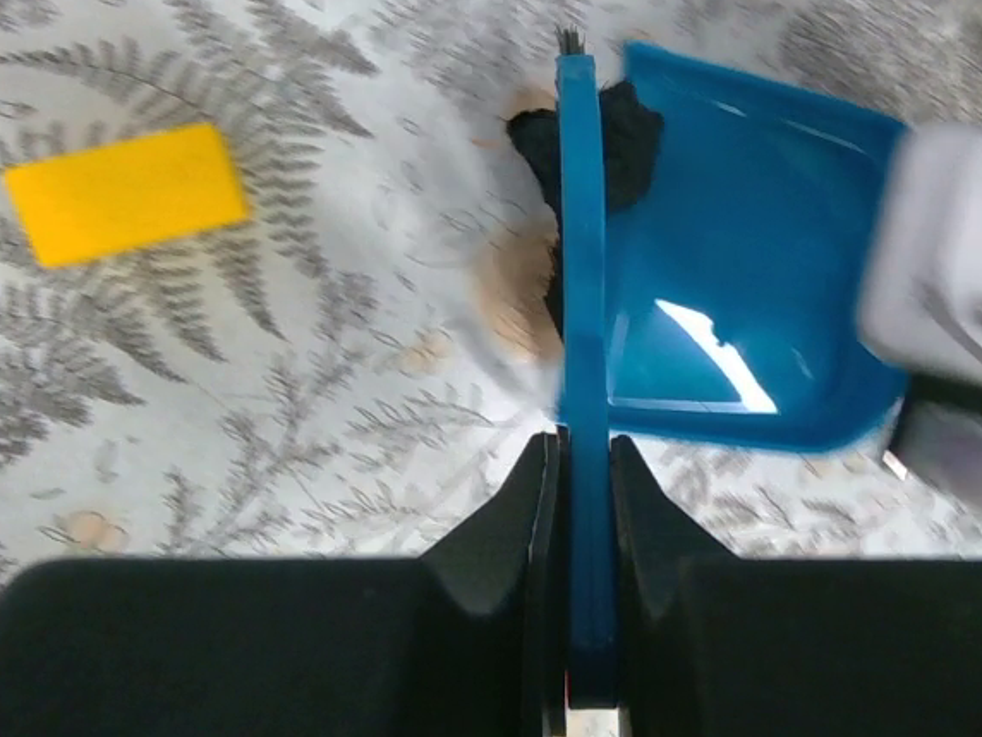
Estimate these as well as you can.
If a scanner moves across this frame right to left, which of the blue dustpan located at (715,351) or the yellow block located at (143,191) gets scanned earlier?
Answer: The blue dustpan
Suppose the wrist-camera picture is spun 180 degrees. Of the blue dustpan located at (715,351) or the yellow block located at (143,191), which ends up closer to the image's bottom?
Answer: The yellow block
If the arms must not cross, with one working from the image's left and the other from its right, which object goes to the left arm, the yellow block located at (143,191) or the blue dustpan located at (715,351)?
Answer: The yellow block
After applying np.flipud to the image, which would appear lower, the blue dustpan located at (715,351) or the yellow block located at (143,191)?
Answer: The yellow block
